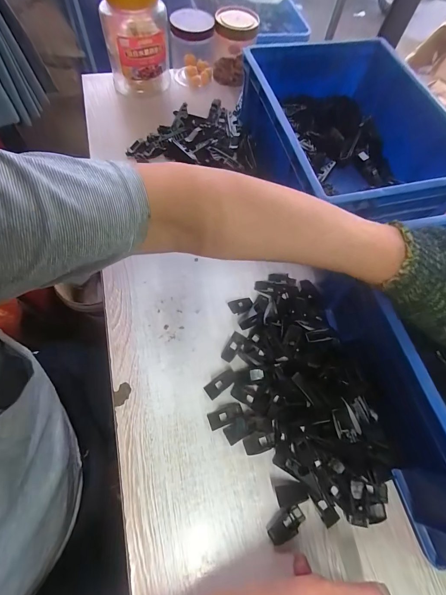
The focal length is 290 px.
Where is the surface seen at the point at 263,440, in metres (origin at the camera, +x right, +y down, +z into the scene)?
(0.047, 0.167, 0.352)

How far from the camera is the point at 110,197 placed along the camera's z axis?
21.4 centimetres

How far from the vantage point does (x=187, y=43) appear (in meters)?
0.535

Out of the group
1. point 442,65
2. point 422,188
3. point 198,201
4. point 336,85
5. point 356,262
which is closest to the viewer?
point 198,201

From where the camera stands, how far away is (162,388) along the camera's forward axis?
1.194 ft

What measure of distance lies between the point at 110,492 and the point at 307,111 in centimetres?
73.0

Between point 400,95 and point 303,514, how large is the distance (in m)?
0.633

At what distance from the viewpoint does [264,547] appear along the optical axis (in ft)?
1.015

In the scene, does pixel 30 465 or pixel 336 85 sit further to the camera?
pixel 336 85

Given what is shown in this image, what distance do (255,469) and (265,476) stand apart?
0.040 ft

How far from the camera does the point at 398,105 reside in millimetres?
494

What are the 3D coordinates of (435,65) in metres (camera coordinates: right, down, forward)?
(1.321, -1.447, 1.808)

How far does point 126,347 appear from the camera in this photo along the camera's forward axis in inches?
14.95

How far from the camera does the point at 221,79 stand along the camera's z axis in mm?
618

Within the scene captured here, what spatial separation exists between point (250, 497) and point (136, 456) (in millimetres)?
132

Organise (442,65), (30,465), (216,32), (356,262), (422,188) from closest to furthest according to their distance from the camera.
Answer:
1. (356,262)
2. (30,465)
3. (422,188)
4. (216,32)
5. (442,65)

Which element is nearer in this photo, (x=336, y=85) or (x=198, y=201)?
(x=198, y=201)

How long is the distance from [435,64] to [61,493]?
2.683 metres

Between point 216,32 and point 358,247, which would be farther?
point 216,32

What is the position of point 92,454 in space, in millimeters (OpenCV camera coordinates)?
(-206, 246, 465)

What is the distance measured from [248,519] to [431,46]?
2.629 metres

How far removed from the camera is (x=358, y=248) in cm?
26.6

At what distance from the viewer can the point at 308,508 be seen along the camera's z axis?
33.2cm
